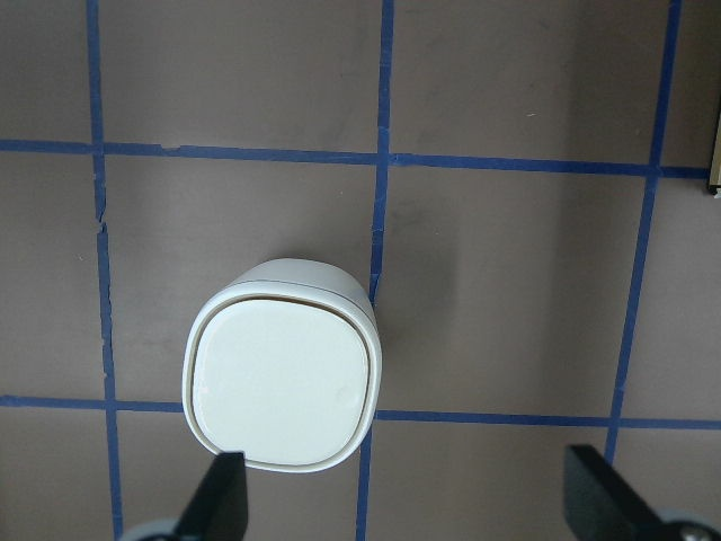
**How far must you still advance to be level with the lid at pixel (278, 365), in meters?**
0.181 meters more.

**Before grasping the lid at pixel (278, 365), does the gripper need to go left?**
Yes

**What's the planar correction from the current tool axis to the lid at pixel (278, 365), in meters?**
Shift 0.068 meters left and 0.021 meters down.

